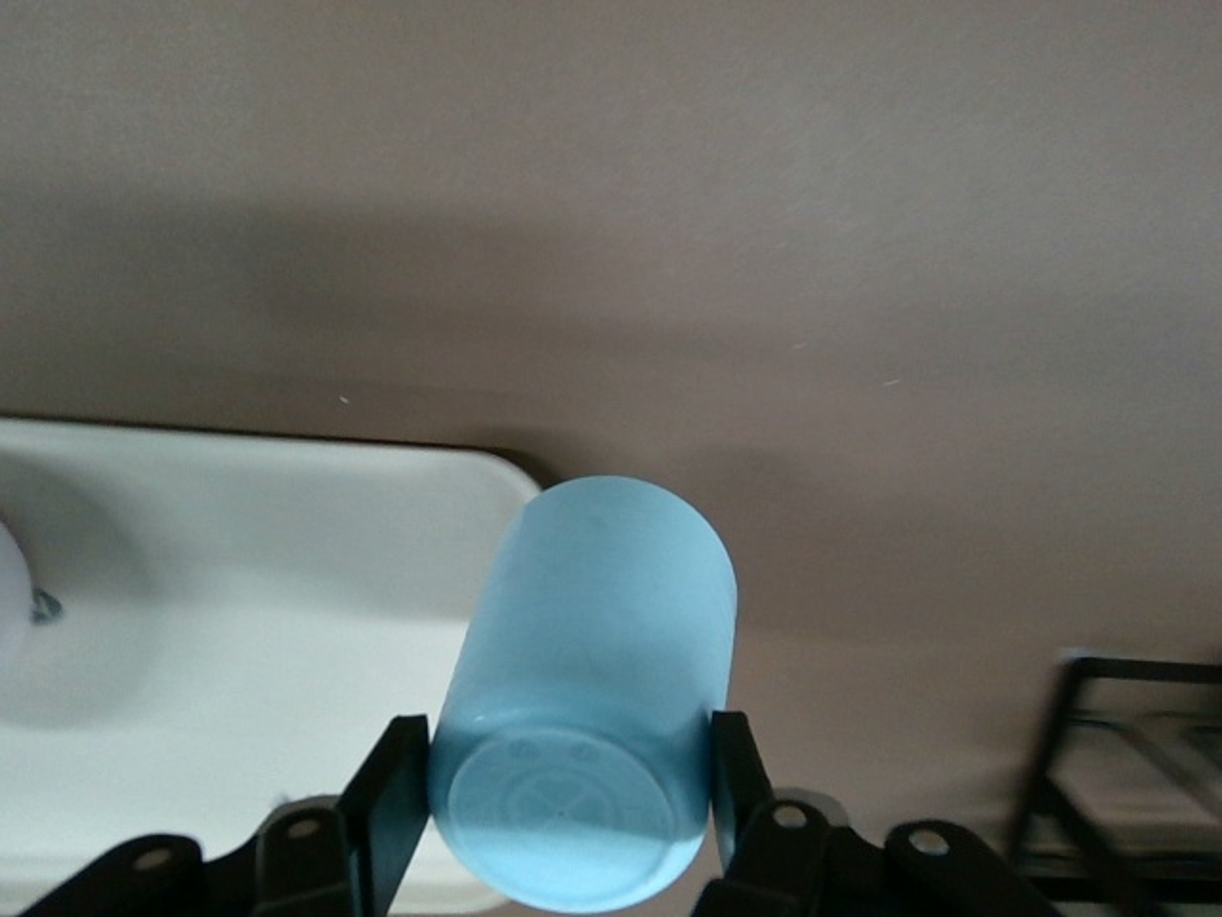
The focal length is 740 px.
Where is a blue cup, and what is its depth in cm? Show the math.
Location: (592, 650)
Endpoints: (454, 673), (710, 713)
Span in the image = sqrt((710 - 454)^2 + (713 - 673)^2) = 259 px
Real span ≈ 5.1 cm
Depth = focal length * real span / span in the image = 740 * 5.1 / 259 = 14.6 cm
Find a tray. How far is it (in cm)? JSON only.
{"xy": [230, 574], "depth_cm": 28.1}
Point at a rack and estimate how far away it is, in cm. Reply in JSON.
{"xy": [1127, 765], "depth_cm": 34.2}
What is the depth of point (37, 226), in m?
0.24
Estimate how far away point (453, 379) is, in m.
0.26
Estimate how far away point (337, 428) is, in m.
0.27
